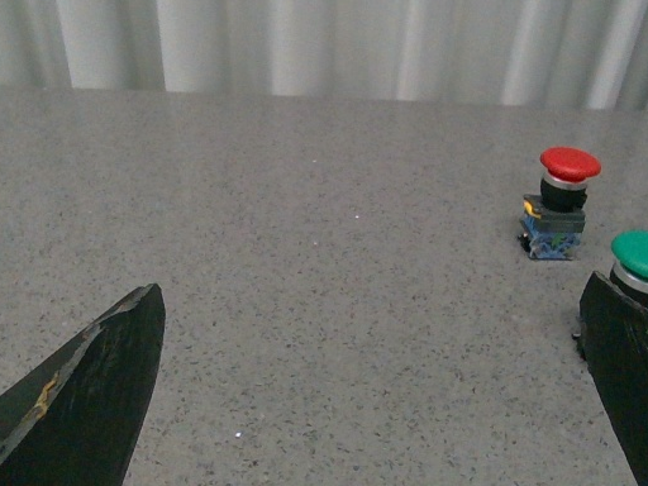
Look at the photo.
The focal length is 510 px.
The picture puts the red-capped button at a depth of 33.5 centimeters.
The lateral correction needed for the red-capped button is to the right.
